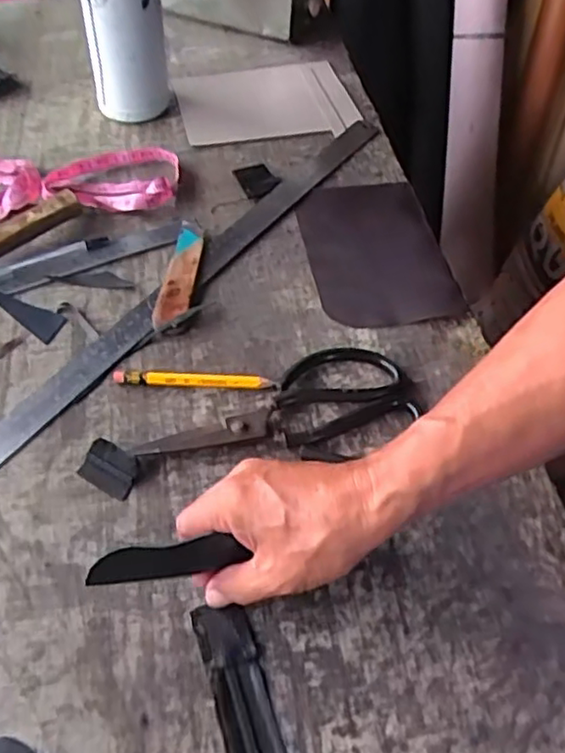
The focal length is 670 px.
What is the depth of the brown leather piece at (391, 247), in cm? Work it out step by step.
Opposite edges: (296, 210), (464, 313)
Physical size parallel to the image plane ≈ 18.4 cm
Apparent size = √((464 - 296)² + (313 - 210)²) = 197 px
Depth = focal length · physical size / apparent size = 670 · 18.4 / 197 = 62.6 cm
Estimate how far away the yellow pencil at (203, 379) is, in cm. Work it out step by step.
Opposite edges: (112, 378), (274, 384)
Physical size parallel to the image plane ≈ 12.5 cm
Apparent size = √((274 - 112)² + (384 - 378)²) = 162 px
Depth = focal length · physical size / apparent size = 670 · 12.5 / 162 = 51.7 cm
